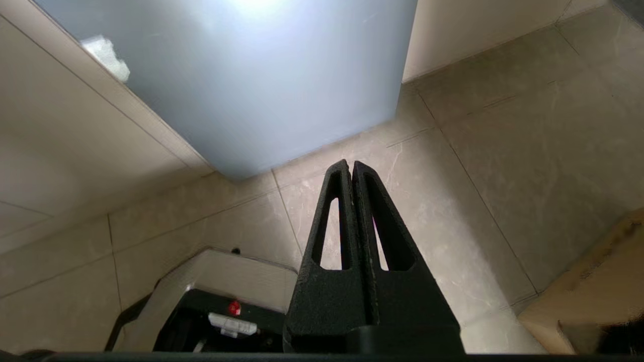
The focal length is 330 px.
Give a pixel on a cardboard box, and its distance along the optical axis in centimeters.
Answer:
(594, 296), 73.6 centimeters

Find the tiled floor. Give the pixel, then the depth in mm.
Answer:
(478, 151), 1147 mm

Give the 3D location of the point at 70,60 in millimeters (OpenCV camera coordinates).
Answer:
(-479, -230, 623)

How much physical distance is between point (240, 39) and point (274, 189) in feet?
2.011

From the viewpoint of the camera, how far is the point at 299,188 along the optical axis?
1.150 meters

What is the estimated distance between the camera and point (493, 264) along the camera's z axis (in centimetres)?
102.0

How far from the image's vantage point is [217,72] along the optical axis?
2.206 feet

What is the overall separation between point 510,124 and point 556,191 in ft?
0.905

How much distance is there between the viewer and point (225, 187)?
1184mm

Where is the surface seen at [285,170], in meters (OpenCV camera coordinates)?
(-0.127, -0.035, 1.178)

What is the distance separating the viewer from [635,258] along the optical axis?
28.63 inches

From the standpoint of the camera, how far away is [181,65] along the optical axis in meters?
0.625

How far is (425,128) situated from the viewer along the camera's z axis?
3.908 feet

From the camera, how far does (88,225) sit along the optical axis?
1.184 meters

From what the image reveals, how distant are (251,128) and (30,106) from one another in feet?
1.526

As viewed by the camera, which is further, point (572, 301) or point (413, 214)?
point (413, 214)

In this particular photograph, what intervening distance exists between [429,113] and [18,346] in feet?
5.409
